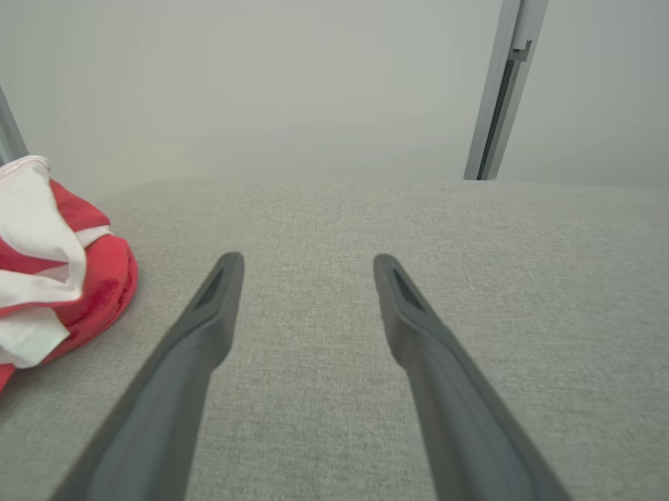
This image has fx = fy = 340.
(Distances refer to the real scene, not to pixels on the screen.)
The vector from the spot at column 362, row 211 to the spot at column 597, row 44 has a length of 59.0 centimetres.
The straight-line distance between the spot at column 449, row 156 and the spot at column 323, row 111 is 27.3 centimetres.
The spot at column 361, row 207 lies at a distance from the spot at column 644, row 148 of about 69.0 centimetres.
The spot at column 597, row 44 appears at a camera distance of 58.3 centimetres.
The spot at column 644, row 148 sits 67.4 centimetres from the camera.
Compared with the spot at column 361, row 207, the spot at column 323, row 111 is farther from the lens by 31.0 centimetres.
